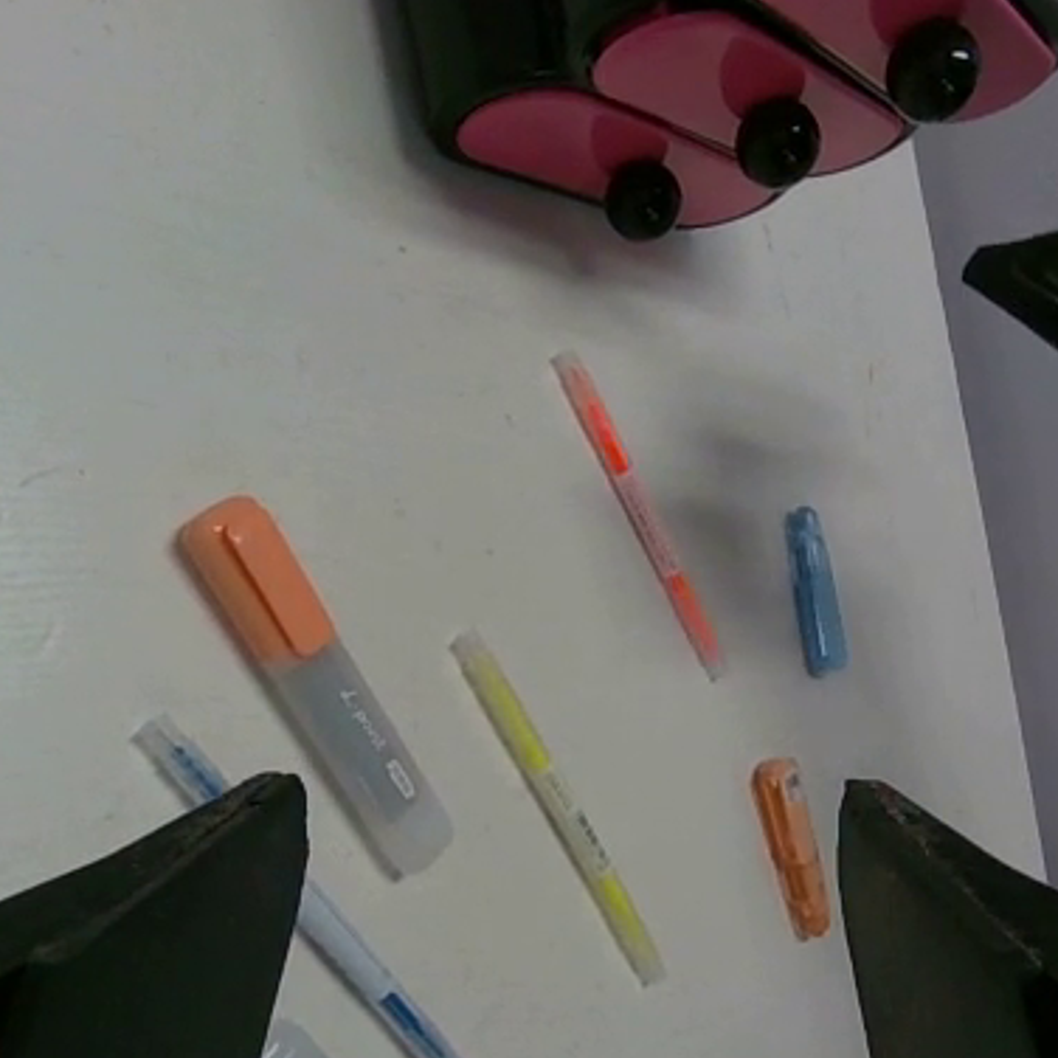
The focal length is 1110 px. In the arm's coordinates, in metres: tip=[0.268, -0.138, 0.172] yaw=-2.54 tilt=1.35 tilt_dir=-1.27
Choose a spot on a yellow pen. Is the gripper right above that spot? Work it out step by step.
Yellow pen: at (474, 654)
Where the gripper would land: (8, 885)
Gap right in the picture ≈ 0.133 m
Gap up in the picture ≈ 0.089 m
Picture right, in the arm's axes = (cos(yaw), sin(yaw)) = (cos(-2.54), sin(-2.54)) = (-0.824, -0.566)
Picture up, in the arm's axes = (-sin(yaw), cos(yaw)) = (0.566, -0.824)
Move = gap right * picture right + gap up * picture up = 0.133 * (-0.824, -0.566) + 0.089 * (0.566, -0.824) = (-0.059, -0.149) m
New position = tip + move = (0.268, -0.138) + (-0.059, -0.149) = (0.209, -0.287) m
Distance to move = sqrt((-0.059)^2 + (-0.149)^2) = 0.160 m
Lined up (within 0.02 m)? 0.160 >= 0.02, so no
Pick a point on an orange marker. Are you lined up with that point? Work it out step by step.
Orange marker: at (780, 800)
Where the gripper would land: (8, 885)
Gap right in the picture ≈ 0.323 m
Gap up in the picture ≈ 0.071 m
Picture right, in the arm's axes = (cos(yaw), sin(yaw)) = (cos(-2.54), sin(-2.54)) = (-0.824, -0.566)
Picture up, in the arm's axes = (-sin(yaw), cos(yaw)) = (0.566, -0.824)
Move = gap right * picture right + gap up * picture up = 0.323 * (-0.824, -0.566) + 0.071 * (0.566, -0.824) = (-0.226, -0.241) m
New position = tip + move = (0.268, -0.138) + (-0.226, -0.241) = (0.042, -0.379) m
Distance to move = sqrt((-0.226)^2 + (-0.241)^2) = 0.330 m
Lined up (within 0.02 m)? 0.330 >= 0.02, so no
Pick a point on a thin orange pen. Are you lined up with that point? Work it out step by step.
Thin orange pen: at (606, 440)
Where the gripper would land: (8, 885)
Gap right in the picture ≈ 0.195 m
Gap up in the picture ≈ 0.196 m
Picture right, in the arm's axes = (cos(yaw), sin(yaw)) = (cos(-2.54), sin(-2.54)) = (-0.824, -0.566)
Picture up, in the arm's axes = (-sin(yaw), cos(yaw)) = (0.566, -0.824)
Move = gap right * picture right + gap up * picture up = 0.195 * (-0.824, -0.566) + 0.196 * (0.566, -0.824) = (-0.050, -0.272) m
New position = tip + move = (0.268, -0.138) + (-0.050, -0.272) = (0.218, -0.410) m
Distance to move = sqrt((-0.050)^2 + (-0.272)^2) = 0.277 m
Lined up (within 0.02 m)? 0.277 >= 0.02, so no
